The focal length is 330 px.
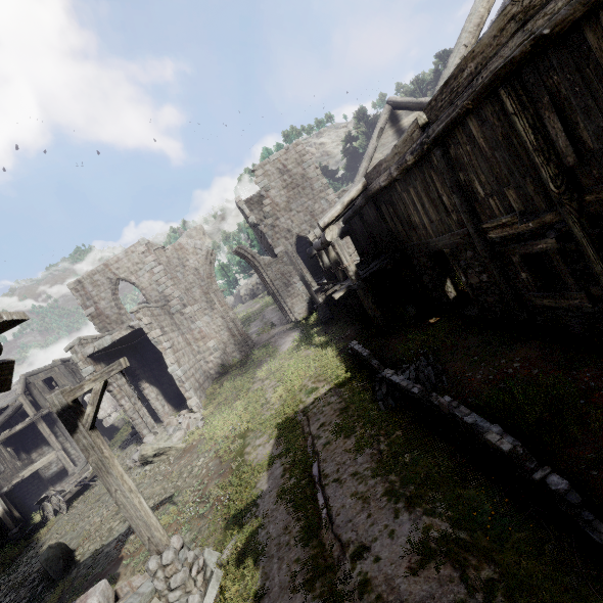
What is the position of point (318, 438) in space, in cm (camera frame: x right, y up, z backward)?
(44, -368, -878)

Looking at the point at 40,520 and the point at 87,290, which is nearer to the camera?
the point at 40,520

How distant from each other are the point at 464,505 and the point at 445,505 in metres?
0.28

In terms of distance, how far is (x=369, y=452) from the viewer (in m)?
7.09

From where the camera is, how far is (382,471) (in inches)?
251

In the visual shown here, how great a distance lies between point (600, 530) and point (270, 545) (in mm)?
5202

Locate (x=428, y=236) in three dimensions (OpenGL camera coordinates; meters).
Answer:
(3.90, 2.00, -10.08)

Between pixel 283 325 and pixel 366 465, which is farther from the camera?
pixel 283 325

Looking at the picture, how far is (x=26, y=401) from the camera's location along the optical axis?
21498mm

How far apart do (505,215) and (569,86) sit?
8.71ft

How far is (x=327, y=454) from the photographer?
7.94 meters

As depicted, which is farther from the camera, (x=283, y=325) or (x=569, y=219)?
(x=283, y=325)

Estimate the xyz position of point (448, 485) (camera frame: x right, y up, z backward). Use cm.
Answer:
(240, -303, -540)

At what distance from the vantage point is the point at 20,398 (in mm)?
21401

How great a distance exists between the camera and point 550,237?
5.89 meters

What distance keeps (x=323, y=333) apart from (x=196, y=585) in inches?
485

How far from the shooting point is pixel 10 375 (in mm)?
4893

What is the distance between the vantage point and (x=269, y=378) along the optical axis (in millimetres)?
15096

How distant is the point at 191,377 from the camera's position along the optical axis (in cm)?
1888

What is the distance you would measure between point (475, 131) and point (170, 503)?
12.9 metres

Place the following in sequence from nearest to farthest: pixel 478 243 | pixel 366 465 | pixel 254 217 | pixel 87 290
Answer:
pixel 366 465, pixel 478 243, pixel 87 290, pixel 254 217

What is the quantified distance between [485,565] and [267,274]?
67.3 ft

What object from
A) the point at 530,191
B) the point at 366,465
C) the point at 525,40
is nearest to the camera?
the point at 525,40
